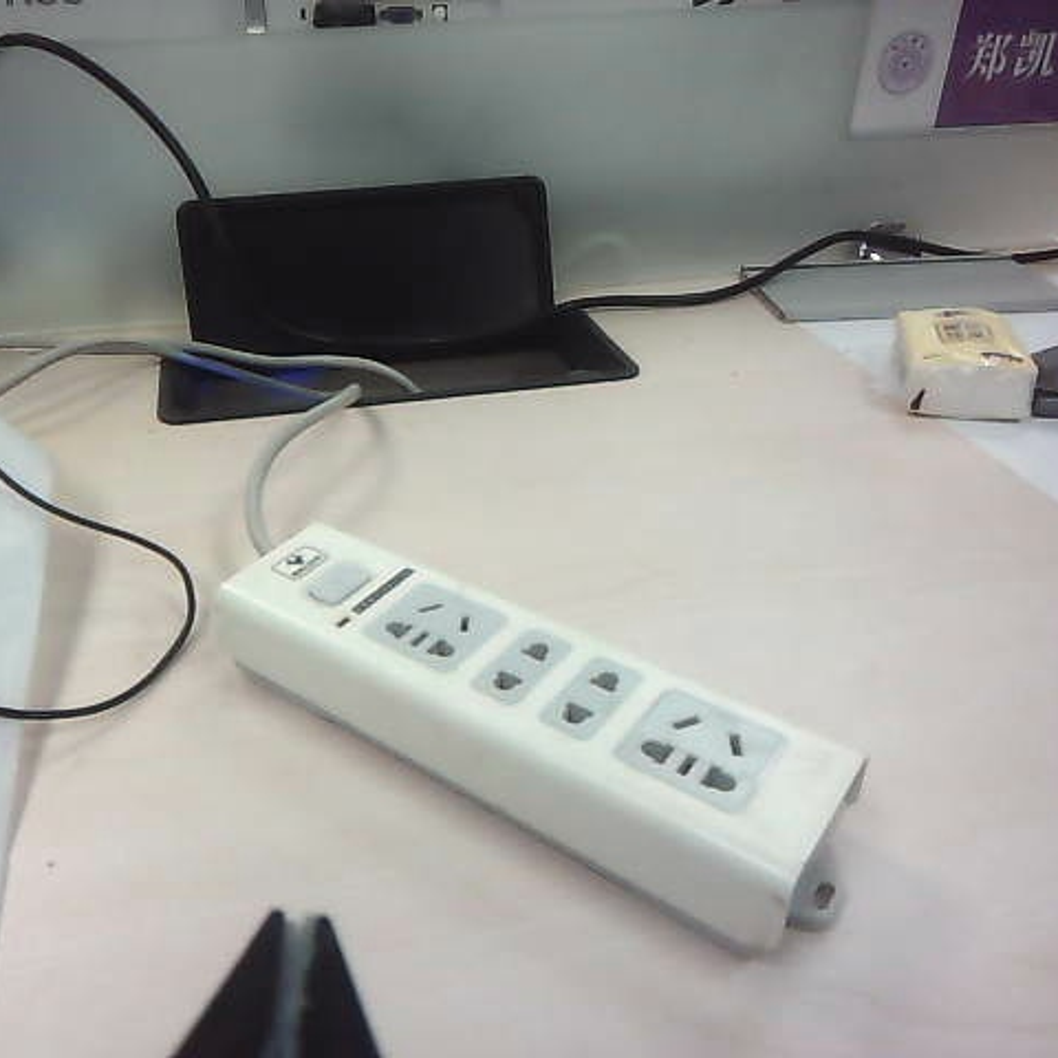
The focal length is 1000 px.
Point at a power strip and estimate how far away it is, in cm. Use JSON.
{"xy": [697, 799], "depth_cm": 24.7}
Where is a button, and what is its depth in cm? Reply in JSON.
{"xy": [344, 578], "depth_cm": 33.3}
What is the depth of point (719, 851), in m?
0.237
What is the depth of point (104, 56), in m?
0.557
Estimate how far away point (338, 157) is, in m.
0.609
